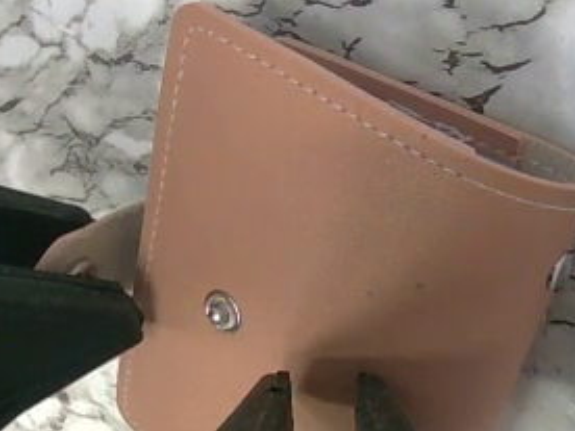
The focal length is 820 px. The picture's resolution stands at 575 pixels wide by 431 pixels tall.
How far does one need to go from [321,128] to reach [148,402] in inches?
3.27

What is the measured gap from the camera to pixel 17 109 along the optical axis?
23.7 cm

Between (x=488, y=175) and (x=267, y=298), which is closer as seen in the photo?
(x=488, y=175)

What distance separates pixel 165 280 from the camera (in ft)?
0.546

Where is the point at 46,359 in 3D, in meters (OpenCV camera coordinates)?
(-0.045, 0.027, 0.157)

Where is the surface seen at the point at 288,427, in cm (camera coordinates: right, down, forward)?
(0.0, 3.5, 13.3)

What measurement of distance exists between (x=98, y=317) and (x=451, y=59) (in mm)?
82

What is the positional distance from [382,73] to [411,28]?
11 millimetres

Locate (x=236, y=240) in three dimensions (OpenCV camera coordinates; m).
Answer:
(-0.009, 0.005, 0.151)

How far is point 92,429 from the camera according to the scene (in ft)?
0.865

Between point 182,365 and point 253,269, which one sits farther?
point 182,365

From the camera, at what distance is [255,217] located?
0.146 m

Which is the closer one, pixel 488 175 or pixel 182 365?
pixel 488 175

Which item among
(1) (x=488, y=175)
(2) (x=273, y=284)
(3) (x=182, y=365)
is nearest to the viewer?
(1) (x=488, y=175)

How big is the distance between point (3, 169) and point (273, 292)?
13.3 centimetres

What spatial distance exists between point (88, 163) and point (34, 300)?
0.259 feet

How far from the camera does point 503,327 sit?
0.132 metres

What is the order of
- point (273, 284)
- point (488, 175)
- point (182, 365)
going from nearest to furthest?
point (488, 175) → point (273, 284) → point (182, 365)

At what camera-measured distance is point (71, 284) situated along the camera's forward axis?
0.159 metres

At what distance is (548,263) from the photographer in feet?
0.412

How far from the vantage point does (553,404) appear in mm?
150

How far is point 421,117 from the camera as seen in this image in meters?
0.142

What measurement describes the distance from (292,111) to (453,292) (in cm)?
3.9
